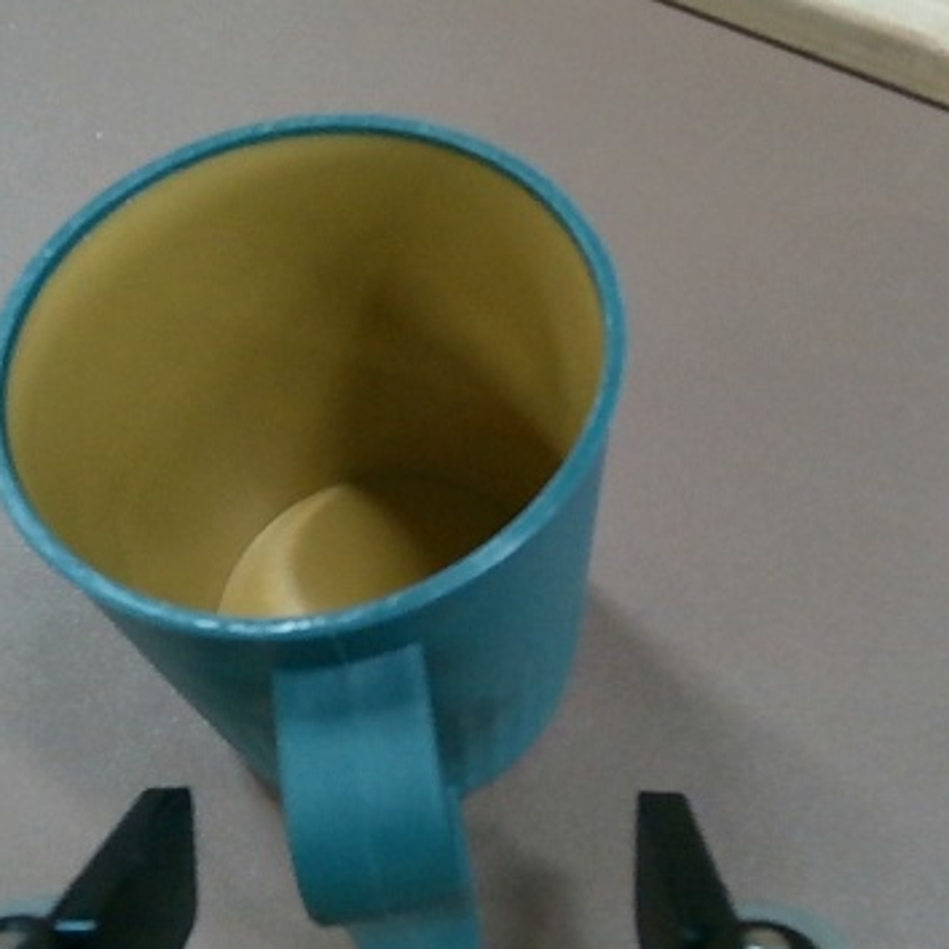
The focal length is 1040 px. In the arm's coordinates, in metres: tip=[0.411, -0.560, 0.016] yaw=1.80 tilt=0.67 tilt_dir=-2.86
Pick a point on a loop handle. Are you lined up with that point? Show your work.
Loop handle: pixel (376, 805)
Where the gripper would land if lowered vertically: (412, 873)
Error right in the picture ≈ 0.002 m
Error up in the picture ≈ -0.006 m, after correcting for the viewing angle (in raw pixels, the point is above the landing spot)
Picture right, in the arm's axes = (cos(yaw), sin(yaw)) = (cos(1.80), sin(1.80)) = (-0.227, 0.974)
Picture up, in the arm's axes = (-sin(yaw), cos(yaw)) = (-0.974, -0.227)
Move = error right × picture right + error up × picture up = 0.002 × (-0.227, 0.974) + (-0.006) × (-0.974, -0.227) = (0.005, 0.003) m
Goal = tip + move = (0.411, -0.560) + (0.005, 0.003) = (0.416, -0.557) m
Distance to move = √(0.005² + 0.003²) = 0.006 m
Lined up (within 0.02 m)? 0.006 < 0.02, so yes
